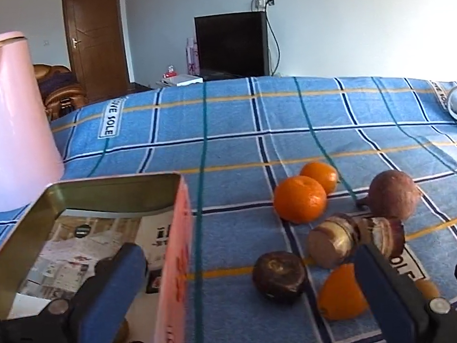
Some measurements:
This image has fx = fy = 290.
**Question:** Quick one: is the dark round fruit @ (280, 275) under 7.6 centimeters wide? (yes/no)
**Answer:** yes

